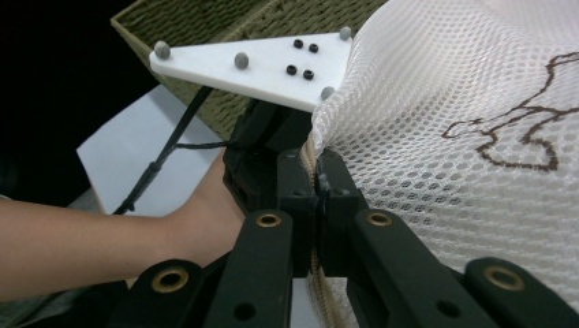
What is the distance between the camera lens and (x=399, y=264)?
0.196ft

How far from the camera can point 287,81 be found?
0.387ft

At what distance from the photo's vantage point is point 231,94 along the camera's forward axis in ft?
1.06

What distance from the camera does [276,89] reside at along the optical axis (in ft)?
0.38

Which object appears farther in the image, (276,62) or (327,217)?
(276,62)

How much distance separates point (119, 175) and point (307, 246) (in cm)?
41.5

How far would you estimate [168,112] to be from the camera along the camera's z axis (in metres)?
0.46

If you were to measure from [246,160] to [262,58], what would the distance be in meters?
0.06

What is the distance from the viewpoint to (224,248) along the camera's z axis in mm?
195

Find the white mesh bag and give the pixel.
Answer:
[451, 123]

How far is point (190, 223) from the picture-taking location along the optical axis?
0.20 m

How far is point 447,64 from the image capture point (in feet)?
0.56

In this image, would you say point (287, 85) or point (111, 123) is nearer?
point (287, 85)

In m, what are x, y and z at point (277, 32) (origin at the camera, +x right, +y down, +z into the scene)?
(-0.012, -0.141, 0.317)

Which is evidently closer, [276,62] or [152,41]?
[276,62]

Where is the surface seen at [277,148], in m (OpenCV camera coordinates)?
(-0.005, -0.008, 0.147)

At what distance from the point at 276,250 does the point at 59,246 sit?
218 mm

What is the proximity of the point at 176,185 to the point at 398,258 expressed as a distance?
1.147 ft
